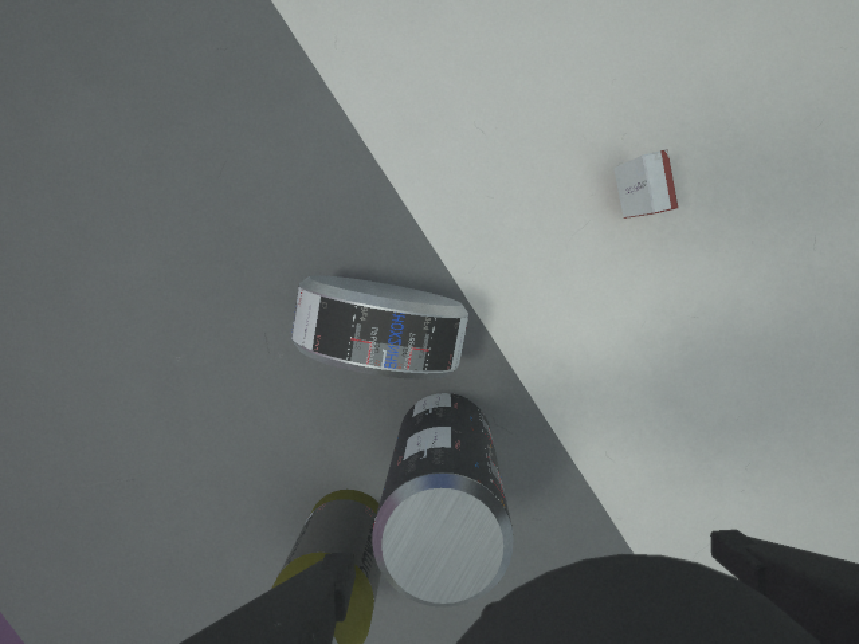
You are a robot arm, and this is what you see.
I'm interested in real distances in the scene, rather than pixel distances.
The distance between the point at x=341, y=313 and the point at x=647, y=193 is 15.5 cm.
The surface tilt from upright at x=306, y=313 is 40°.
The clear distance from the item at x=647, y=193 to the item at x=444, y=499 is 13.2 cm.
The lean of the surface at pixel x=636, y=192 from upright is 0°.
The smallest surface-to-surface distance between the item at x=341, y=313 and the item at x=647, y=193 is 9.9 cm.
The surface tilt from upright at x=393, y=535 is 90°.
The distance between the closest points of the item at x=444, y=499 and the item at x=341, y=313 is 2.0 cm.
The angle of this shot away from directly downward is 7°.
